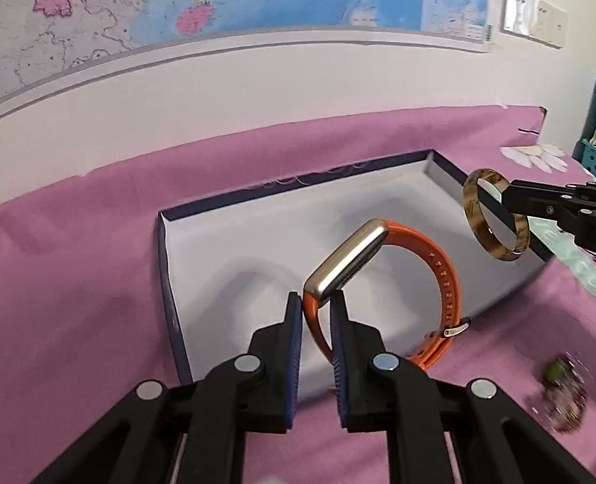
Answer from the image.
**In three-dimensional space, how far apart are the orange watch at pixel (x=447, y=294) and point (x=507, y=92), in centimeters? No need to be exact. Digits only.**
53

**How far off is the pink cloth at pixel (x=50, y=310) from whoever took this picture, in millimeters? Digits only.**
213

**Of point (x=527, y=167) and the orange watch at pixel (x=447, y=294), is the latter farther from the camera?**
no

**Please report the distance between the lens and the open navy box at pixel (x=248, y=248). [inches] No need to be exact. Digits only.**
10

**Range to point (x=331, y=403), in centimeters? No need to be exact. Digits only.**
18

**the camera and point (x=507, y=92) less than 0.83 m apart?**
yes

